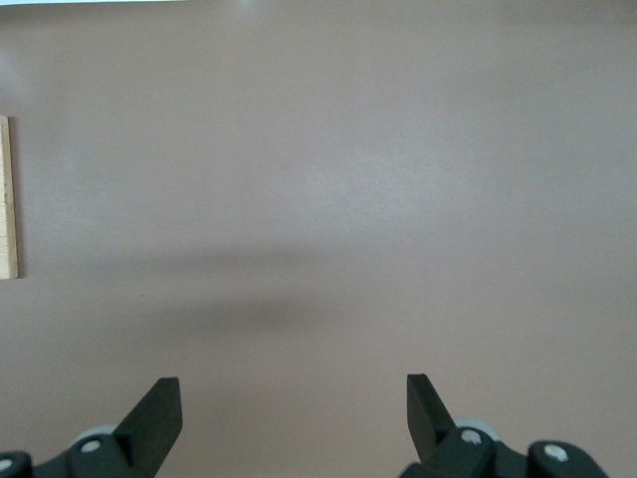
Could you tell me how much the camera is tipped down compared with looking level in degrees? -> 86
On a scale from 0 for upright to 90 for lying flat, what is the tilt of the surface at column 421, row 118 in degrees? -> 90
